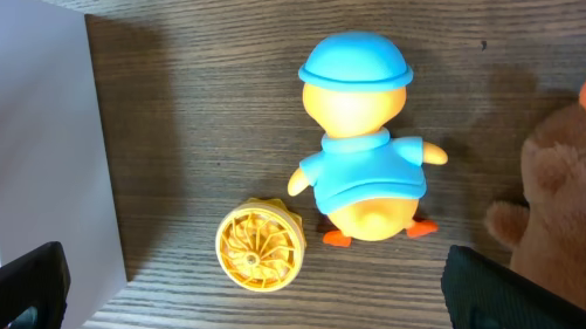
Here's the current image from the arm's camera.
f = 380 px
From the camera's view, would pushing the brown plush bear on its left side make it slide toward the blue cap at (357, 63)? No
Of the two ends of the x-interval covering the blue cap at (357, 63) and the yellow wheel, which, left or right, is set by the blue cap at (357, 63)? Right
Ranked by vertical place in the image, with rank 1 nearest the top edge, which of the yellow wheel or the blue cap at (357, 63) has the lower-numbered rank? The blue cap
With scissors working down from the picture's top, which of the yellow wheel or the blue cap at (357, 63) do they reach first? The blue cap
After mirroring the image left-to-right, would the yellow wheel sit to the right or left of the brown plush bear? Right
